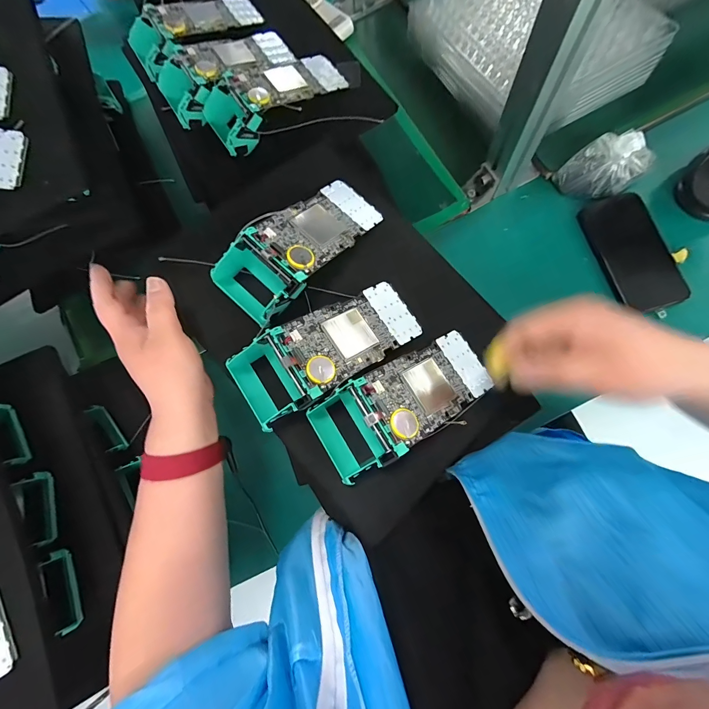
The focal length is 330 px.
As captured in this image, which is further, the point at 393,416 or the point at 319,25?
the point at 319,25

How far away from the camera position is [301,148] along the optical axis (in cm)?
40.0

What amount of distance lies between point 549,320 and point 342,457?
193 millimetres

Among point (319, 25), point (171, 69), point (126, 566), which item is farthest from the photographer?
point (319, 25)

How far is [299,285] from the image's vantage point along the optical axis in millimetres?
293

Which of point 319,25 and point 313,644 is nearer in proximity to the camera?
point 313,644

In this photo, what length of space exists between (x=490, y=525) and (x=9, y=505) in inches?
15.36

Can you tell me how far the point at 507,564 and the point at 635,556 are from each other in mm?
75

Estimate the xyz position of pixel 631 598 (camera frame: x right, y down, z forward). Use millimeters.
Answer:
(152, 134, 181)

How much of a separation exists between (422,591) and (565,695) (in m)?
0.08

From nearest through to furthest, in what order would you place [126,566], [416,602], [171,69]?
[416,602]
[126,566]
[171,69]

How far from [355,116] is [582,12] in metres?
0.23

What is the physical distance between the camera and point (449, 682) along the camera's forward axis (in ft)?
0.59

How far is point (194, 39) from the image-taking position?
1.396 ft

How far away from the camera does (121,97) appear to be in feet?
1.84

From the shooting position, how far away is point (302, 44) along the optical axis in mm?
437

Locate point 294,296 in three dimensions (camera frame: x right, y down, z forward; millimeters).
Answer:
(-55, -53, 299)

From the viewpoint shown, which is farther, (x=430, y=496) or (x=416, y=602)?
(x=430, y=496)

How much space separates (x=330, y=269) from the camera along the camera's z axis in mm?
330

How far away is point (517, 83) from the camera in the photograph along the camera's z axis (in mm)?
346

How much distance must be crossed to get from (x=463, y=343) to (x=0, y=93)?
56.4 cm

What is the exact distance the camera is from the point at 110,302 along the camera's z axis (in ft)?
0.94

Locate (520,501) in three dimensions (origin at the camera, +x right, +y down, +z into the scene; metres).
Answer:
(0.122, 0.108, 0.243)
